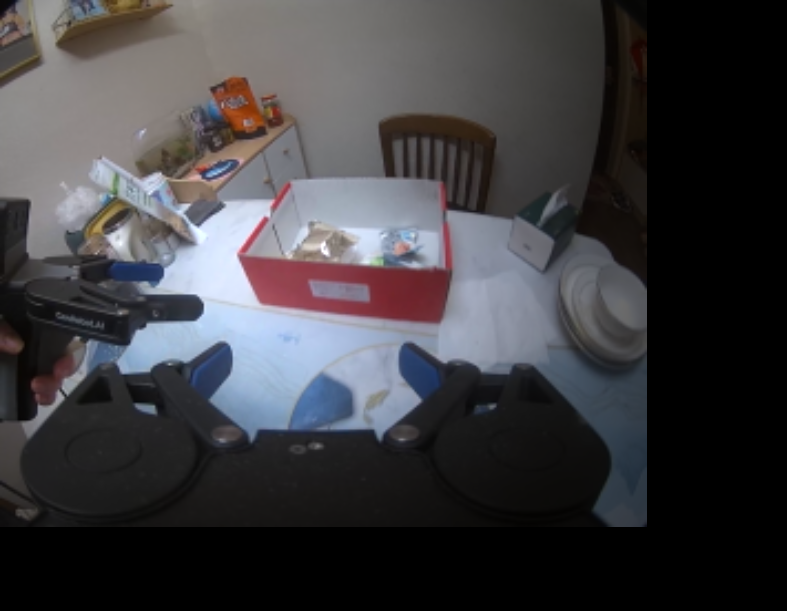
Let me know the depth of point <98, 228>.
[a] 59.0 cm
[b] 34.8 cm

a

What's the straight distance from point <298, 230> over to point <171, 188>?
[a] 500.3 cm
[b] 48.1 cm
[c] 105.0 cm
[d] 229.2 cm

b

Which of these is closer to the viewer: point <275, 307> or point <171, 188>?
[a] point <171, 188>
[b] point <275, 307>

b

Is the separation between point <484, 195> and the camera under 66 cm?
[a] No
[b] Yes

a

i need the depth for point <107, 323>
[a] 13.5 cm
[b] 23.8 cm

a

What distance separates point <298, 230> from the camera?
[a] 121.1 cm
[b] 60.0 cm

b

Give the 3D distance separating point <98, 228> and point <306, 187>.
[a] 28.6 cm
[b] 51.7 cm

b

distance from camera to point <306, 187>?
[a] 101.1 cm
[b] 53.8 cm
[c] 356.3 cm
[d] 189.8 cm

b

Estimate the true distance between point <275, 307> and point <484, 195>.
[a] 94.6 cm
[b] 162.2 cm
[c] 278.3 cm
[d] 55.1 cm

a

